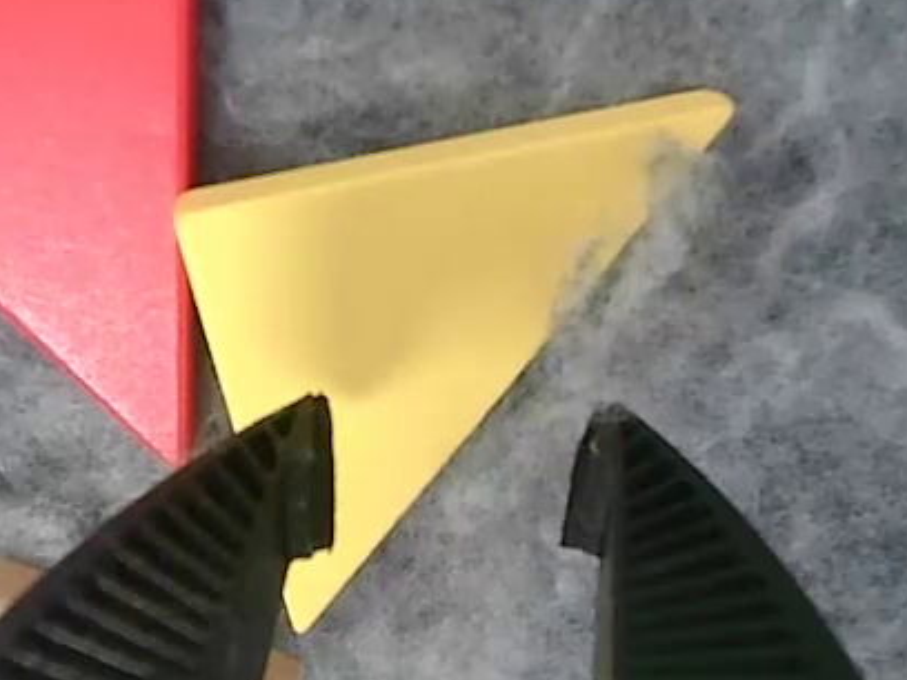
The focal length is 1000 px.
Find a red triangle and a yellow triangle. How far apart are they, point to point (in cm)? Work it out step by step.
Red triangle: at (10, 103), depth ≈ 13.0 cm
Yellow triangle: at (394, 283), depth ≈ 13.2 cm
Difference across the image ≈ 5.5 cm
Depth difference = 13.2 − 13.0 = 0.2 cm
Total distance = √(difference across the image² + depth difference²) = √(5.5² + 0.2²) = 5.5 cm
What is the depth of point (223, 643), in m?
0.088
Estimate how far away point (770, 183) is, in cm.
13.3
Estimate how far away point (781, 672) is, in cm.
8.5
